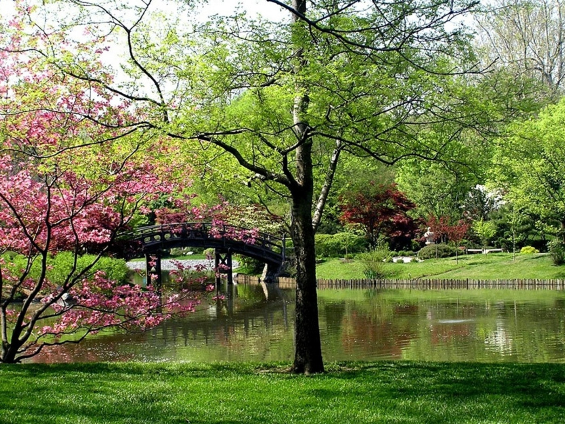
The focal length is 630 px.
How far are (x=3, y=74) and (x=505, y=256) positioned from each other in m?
24.7

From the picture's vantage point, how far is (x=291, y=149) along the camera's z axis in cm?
757

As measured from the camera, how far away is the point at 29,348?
35.2ft

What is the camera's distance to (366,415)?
578cm

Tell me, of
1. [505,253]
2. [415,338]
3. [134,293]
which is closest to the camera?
[134,293]

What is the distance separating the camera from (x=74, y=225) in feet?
33.7

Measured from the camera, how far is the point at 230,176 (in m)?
8.02

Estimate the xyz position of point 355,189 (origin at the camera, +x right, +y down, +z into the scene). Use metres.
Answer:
(3.62, -1.13, 31.33)

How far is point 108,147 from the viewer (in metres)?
8.07

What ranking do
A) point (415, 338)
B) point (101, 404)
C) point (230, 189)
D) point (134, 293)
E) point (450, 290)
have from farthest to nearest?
point (450, 290) > point (415, 338) > point (134, 293) > point (230, 189) > point (101, 404)

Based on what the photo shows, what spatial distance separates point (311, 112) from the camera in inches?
282

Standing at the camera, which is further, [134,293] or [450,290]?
[450,290]

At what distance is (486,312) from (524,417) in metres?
12.5

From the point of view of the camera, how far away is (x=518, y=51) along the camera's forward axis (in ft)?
115

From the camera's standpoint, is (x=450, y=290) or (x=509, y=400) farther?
(x=450, y=290)

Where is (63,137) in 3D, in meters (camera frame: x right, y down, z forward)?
(-2.69, -0.91, 7.61)

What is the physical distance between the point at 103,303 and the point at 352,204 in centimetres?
2271

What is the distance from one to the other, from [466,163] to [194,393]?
14.7 ft

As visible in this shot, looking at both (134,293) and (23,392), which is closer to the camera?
(23,392)

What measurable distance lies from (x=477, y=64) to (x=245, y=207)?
611 inches

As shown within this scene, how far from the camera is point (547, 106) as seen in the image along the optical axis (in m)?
27.5

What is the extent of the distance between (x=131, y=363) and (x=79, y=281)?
11.1 ft

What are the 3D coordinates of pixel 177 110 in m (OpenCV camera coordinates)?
(-1.22, -1.18, 7.25)
